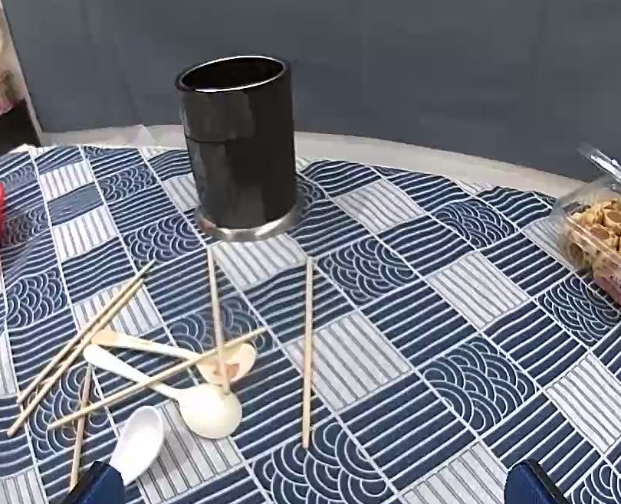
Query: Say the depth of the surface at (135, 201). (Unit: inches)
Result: 21.1
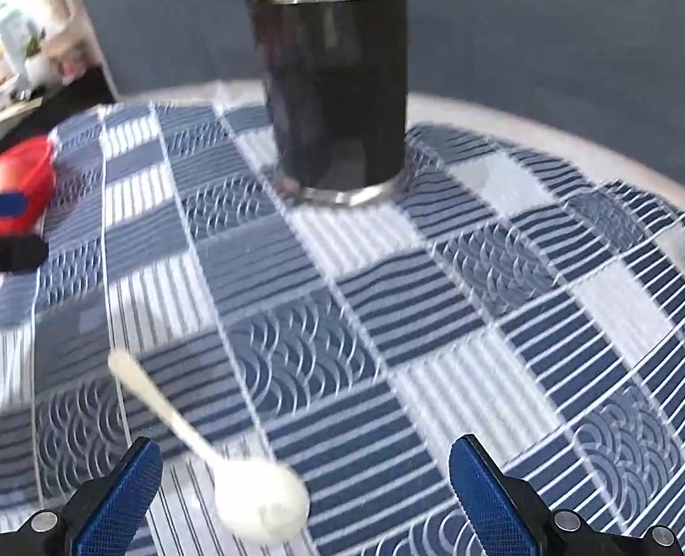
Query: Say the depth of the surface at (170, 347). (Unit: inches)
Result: 8.6
